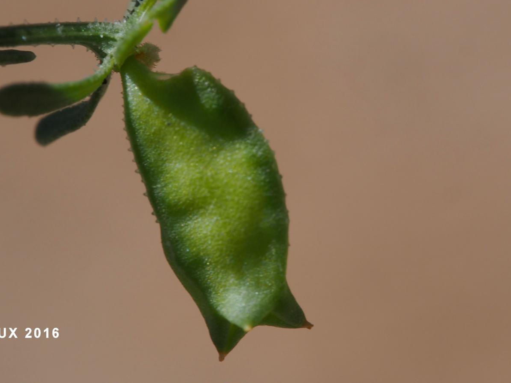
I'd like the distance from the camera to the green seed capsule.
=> Along the camera's viewing axis, the green seed capsule is 0.045 m out.
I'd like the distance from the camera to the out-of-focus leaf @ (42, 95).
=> Along the camera's viewing axis, the out-of-focus leaf @ (42, 95) is 0.042 m out.
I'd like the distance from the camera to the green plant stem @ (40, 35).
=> Along the camera's viewing axis, the green plant stem @ (40, 35) is 0.044 m out.
